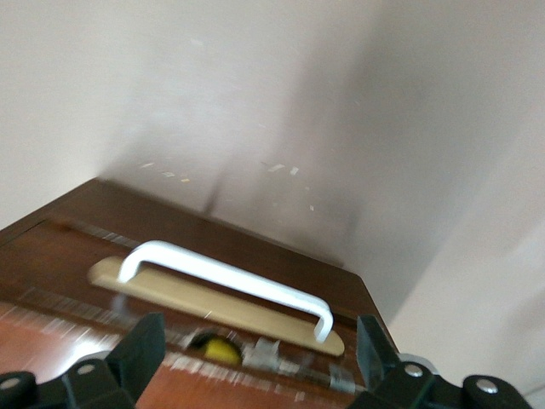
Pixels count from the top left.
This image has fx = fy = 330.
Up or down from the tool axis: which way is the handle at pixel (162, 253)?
Up.

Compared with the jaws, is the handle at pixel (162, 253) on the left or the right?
Left.

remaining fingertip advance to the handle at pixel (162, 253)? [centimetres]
7.0 cm.

